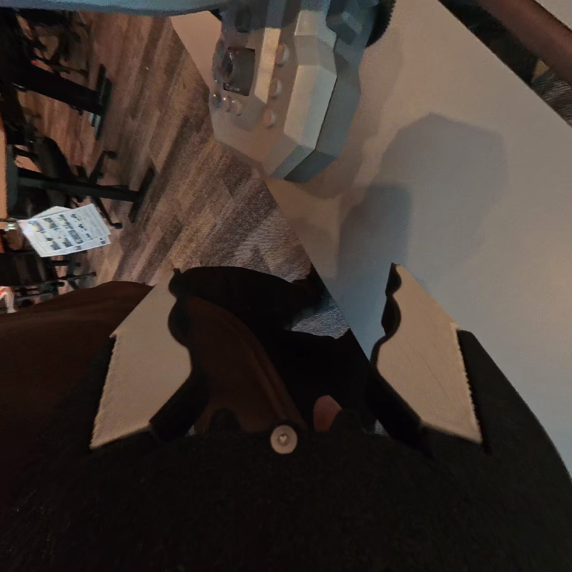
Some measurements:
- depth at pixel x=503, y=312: 137 mm
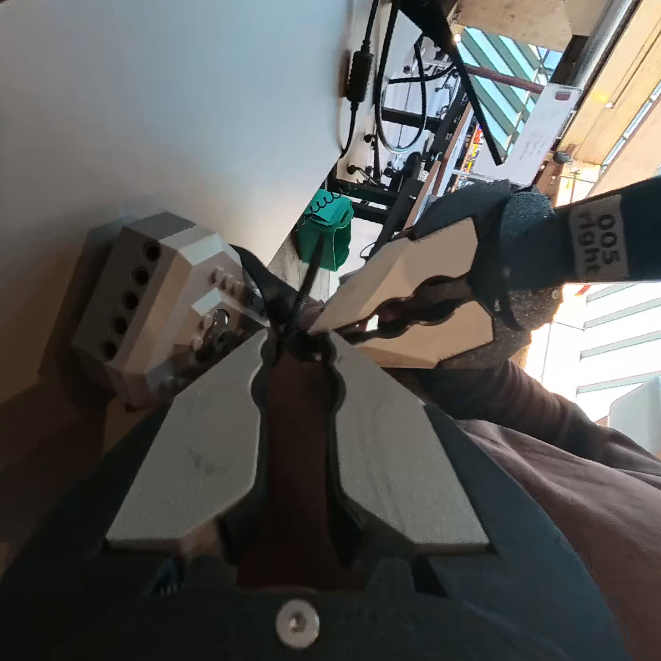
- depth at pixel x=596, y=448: 374 mm
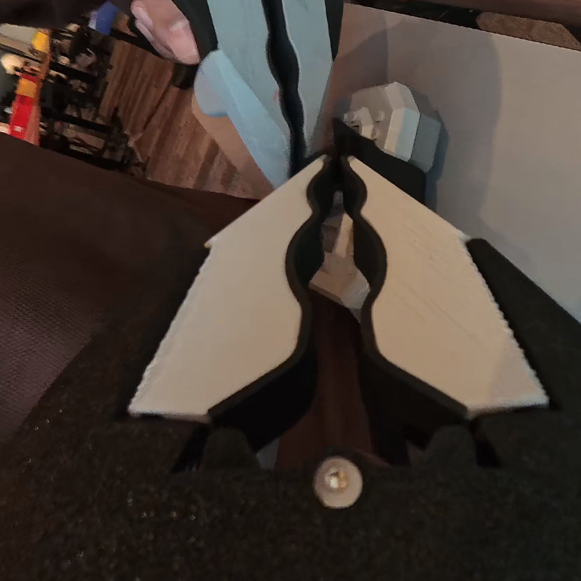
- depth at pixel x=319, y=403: 219 mm
